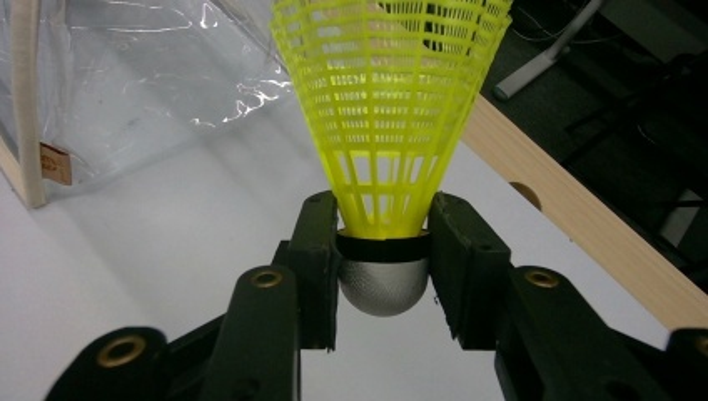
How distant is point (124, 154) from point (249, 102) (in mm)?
114

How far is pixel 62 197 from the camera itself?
270 millimetres

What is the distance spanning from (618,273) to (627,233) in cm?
5.3

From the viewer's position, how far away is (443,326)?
0.286m

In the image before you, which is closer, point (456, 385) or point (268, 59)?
point (456, 385)

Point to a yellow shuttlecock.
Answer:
(388, 126)

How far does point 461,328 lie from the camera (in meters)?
0.078

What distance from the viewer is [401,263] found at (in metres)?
0.090

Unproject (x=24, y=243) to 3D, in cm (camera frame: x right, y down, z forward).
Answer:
(-23.0, 3.0, 25.2)

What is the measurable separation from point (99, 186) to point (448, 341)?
29.7cm

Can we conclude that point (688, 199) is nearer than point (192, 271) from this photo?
No

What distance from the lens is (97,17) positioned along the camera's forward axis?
0.347 metres

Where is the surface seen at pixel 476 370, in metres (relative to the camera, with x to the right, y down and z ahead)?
(0.095, 0.130, 0.277)

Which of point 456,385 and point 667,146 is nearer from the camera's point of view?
point 456,385

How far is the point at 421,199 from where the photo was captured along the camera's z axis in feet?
0.296

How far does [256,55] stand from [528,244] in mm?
322

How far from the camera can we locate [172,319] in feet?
0.821

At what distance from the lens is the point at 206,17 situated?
37.5 centimetres
